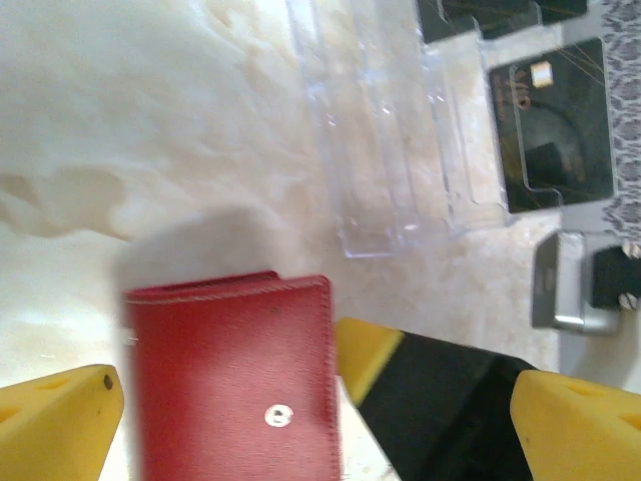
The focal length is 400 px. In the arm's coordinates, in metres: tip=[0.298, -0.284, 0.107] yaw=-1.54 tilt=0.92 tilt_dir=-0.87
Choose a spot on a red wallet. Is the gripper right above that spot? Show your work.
Red wallet: pixel (234, 365)
Where the gripper would land: (176, 344)
Offset right in the picture ≈ 0.020 m
Offset up in the picture ≈ -0.010 m
Picture right, in the arm's axes = (cos(yaw), sin(yaw)) = (cos(-1.54), sin(-1.54)) = (0.031, -1.000)
Picture up, in the arm's axes = (-sin(yaw), cos(yaw)) = (1.000, 0.031)
Move = offset right × picture right + offset up × picture up = 0.020 × (0.031, -1.000) + (-0.010) × (1.000, 0.031) = (-0.009, -0.020) m
Target = tip + move = (0.298, -0.284) + (-0.009, -0.020) = (0.289, -0.304) m
Distance to move = √((-0.009)² + (-0.020)²) = 0.022 m
Lined up (within 0.02 m)? 0.022 ≥ 0.02, so no
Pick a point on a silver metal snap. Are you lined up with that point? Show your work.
Silver metal snap: pixel (278, 415)
Where the gripper would land: (176, 344)
Offset right in the picture ≈ 0.037 m
Offset up in the picture ≈ -0.031 m
Picture right, in the arm's axes = (cos(yaw), sin(yaw)) = (cos(-1.54), sin(-1.54)) = (0.031, -1.000)
Picture up, in the arm's axes = (-sin(yaw), cos(yaw)) = (1.000, 0.031)
Move = offset right × picture right + offset up × picture up = 0.037 × (0.031, -1.000) + (-0.031) × (1.000, 0.031) = (-0.030, -0.038) m
Target = tip + move = (0.298, -0.284) + (-0.030, -0.038) = (0.268, -0.322) m
Distance to move = √((-0.030)² + (-0.038)²) = 0.048 m
Lined up (within 0.02 m)? 0.048 ≥ 0.02, so no
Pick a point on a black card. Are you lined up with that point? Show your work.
Black card: pixel (548, 97)
Where the gripper would land: (176, 344)
Offset right in the picture ≈ 0.170 m
Offset up in the picture ≈ 0.122 m
Picture right, in the arm's axes = (cos(yaw), sin(yaw)) = (cos(-1.54), sin(-1.54)) = (0.031, -1.000)
Picture up, in the arm's axes = (-sin(yaw), cos(yaw)) = (1.000, 0.031)
Move = offset right × picture right + offset up × picture up = 0.170 × (0.031, -1.000) + 0.122 × (1.000, 0.031) = (0.127, -0.166) m
Target = tip + move = (0.298, -0.284) + (0.127, -0.166) = (0.425, -0.450) m
Distance to move = √(0.127² + (-0.166)²) = 0.209 m
Lined up (within 0.02 m)? 0.209 ≥ 0.02, so no
